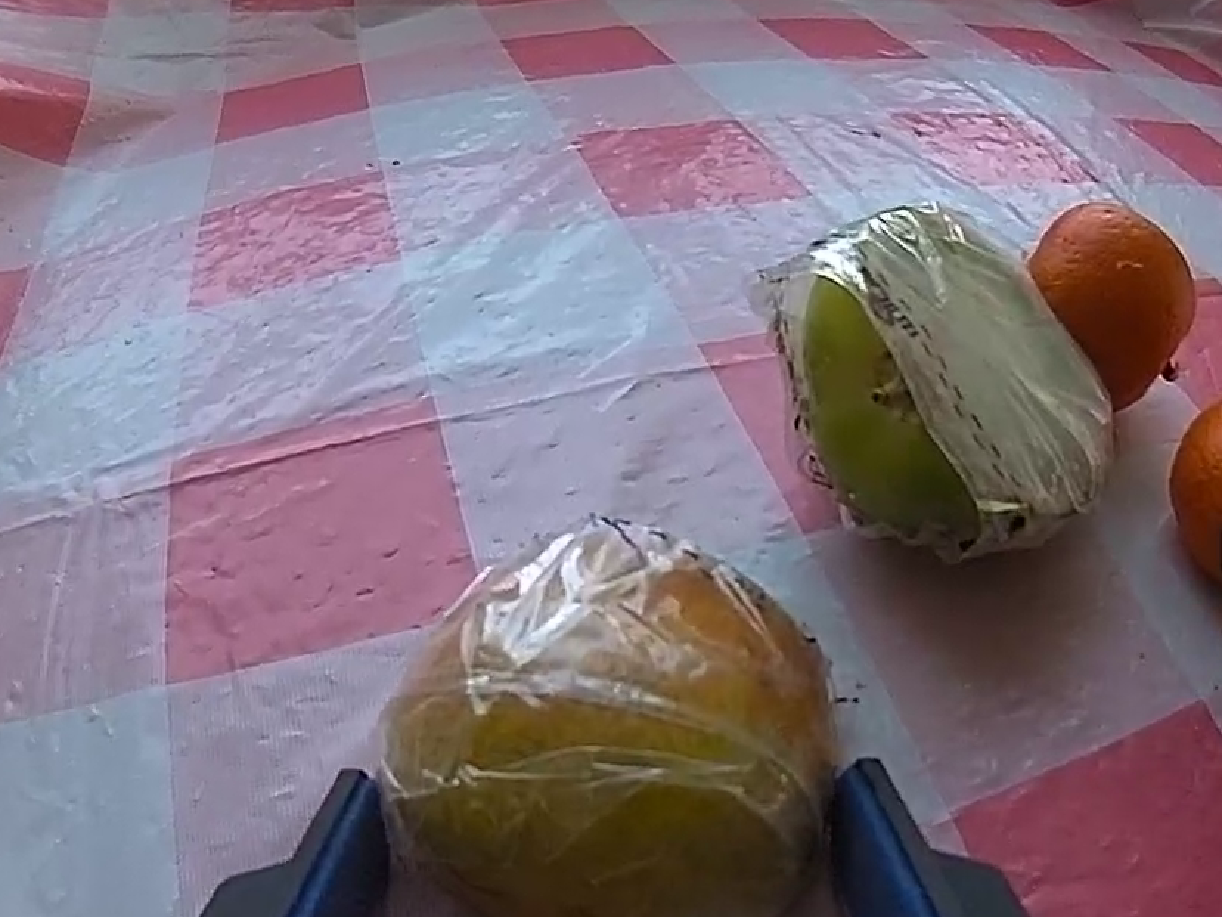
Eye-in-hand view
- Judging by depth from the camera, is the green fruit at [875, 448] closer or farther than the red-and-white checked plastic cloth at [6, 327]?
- closer
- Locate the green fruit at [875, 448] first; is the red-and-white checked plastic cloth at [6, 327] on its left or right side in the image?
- left
